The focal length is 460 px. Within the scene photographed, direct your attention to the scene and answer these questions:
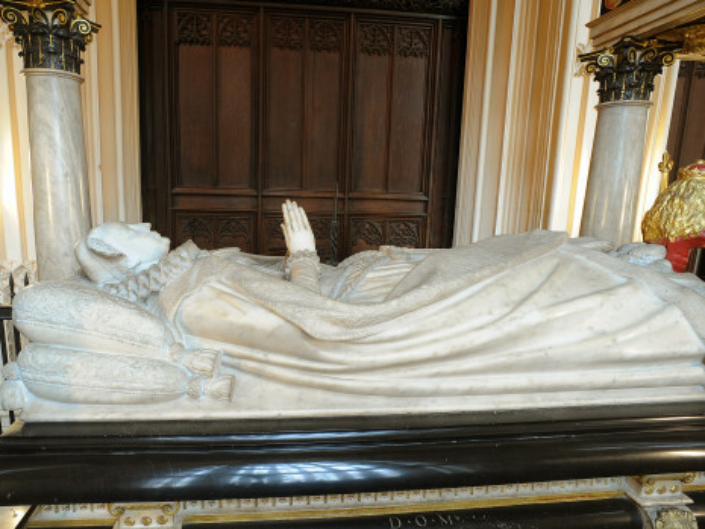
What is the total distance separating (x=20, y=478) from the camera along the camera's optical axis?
1.29 meters

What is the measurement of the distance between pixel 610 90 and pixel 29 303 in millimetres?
3535

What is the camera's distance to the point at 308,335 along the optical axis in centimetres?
161

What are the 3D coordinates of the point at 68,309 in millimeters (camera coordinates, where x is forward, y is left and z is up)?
(1497, 914, -149)

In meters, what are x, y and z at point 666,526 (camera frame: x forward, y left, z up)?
(1.54, -1.10, -0.92)

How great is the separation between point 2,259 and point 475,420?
4231 millimetres

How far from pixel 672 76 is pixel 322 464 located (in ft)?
16.0

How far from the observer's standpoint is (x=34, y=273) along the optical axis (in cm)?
406

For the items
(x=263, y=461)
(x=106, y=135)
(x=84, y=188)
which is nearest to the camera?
(x=263, y=461)

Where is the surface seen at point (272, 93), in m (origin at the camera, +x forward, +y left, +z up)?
(5.21, 0.89, 1.89)

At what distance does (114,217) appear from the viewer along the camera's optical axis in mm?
4618

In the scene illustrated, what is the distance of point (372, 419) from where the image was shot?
1545mm

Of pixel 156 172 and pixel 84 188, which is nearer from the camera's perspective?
pixel 84 188

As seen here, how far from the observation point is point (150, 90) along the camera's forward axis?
16.5 feet

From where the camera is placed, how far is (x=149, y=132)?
5045mm

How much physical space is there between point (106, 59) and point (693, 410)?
5110 mm

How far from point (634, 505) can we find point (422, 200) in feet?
13.7

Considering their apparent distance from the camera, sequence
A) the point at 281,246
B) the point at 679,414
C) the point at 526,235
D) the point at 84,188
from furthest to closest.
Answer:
the point at 281,246
the point at 84,188
the point at 526,235
the point at 679,414

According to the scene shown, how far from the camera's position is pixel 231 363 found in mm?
1635

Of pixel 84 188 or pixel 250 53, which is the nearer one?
pixel 84 188

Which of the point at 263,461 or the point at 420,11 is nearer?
the point at 263,461

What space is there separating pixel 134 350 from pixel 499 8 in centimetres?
507

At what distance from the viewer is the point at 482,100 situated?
16.5 feet
